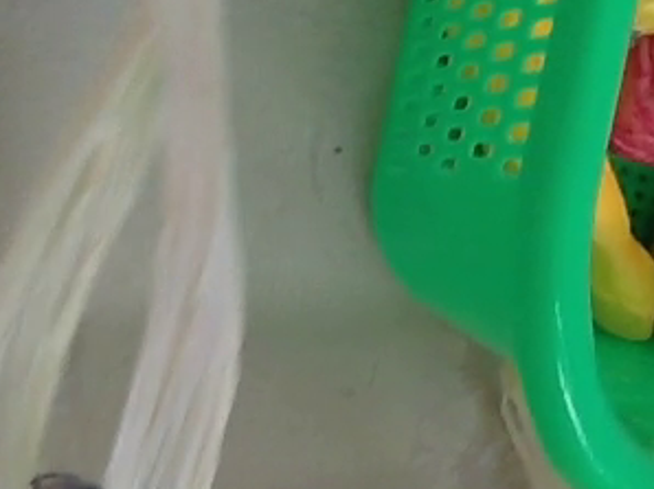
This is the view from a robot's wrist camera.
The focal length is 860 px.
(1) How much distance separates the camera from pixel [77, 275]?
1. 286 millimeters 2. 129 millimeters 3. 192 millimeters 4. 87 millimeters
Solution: 3
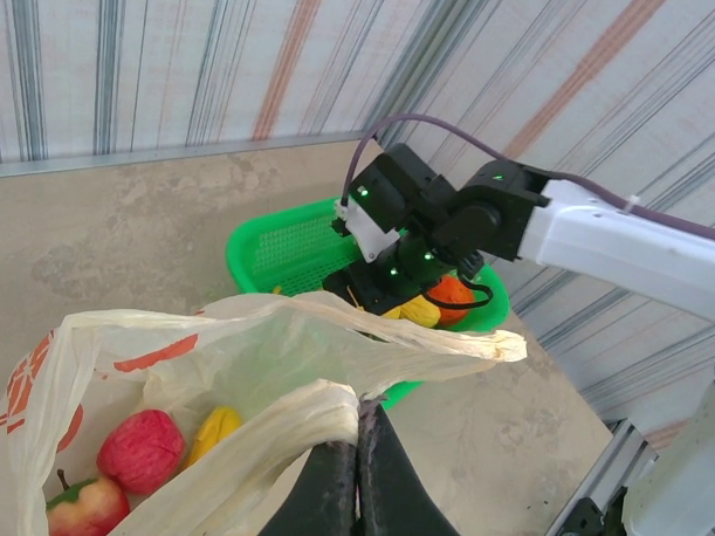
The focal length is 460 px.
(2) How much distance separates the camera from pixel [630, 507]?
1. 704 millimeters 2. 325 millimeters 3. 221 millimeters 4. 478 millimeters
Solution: 4
